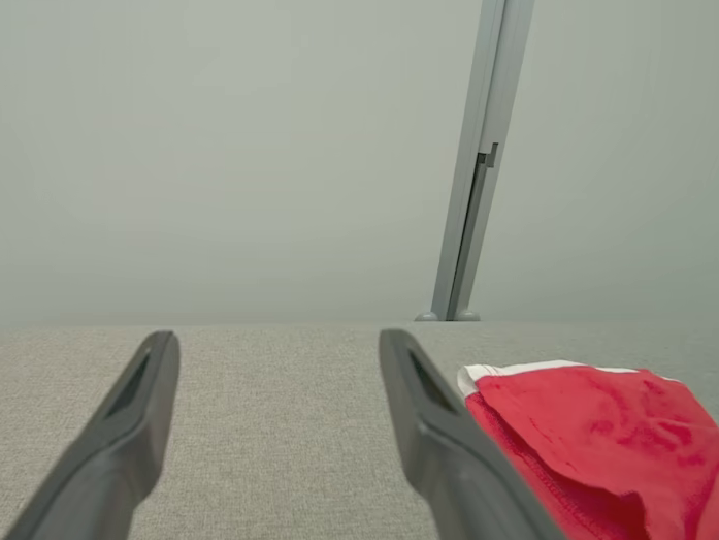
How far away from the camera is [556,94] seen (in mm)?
780

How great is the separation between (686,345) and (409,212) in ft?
1.281

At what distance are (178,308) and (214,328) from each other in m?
0.303

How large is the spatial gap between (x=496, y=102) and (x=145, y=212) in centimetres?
52.5

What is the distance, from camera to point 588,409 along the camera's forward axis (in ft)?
0.947

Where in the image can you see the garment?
(651, 482)

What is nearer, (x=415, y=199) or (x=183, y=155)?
(x=183, y=155)

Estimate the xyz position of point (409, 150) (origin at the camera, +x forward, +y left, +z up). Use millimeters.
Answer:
(755, -69, 170)

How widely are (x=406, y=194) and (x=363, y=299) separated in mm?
175

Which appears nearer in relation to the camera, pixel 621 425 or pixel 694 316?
pixel 621 425

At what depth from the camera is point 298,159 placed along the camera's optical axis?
0.725 meters

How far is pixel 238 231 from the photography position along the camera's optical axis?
0.736 meters

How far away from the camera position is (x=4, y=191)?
64.7 cm

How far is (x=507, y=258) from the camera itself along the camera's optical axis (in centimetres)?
84.7

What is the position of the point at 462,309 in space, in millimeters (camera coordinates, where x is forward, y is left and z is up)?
(854, -167, -66)

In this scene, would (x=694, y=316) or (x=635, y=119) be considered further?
(x=694, y=316)

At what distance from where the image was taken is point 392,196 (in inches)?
30.30

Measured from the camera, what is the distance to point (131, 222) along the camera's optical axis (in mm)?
699
